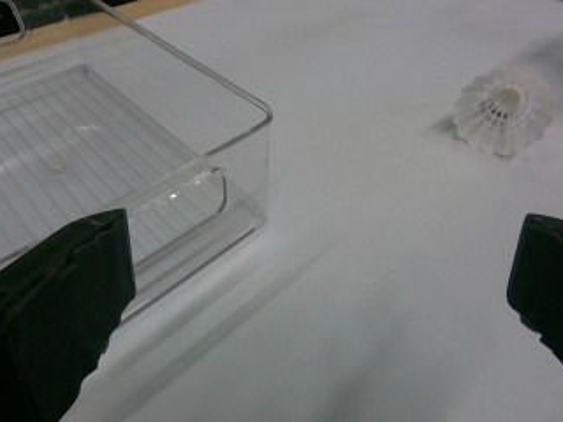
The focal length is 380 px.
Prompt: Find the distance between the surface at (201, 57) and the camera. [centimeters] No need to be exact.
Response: approximately 36 cm

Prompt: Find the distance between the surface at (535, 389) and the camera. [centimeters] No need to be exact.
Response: approximately 18 cm

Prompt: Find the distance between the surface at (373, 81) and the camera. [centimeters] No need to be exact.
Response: approximately 35 cm

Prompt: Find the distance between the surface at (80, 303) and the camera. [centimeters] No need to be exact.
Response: approximately 7 cm

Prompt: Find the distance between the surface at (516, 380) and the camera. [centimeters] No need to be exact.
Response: approximately 18 cm

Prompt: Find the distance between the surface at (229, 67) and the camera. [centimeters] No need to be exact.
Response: approximately 35 cm

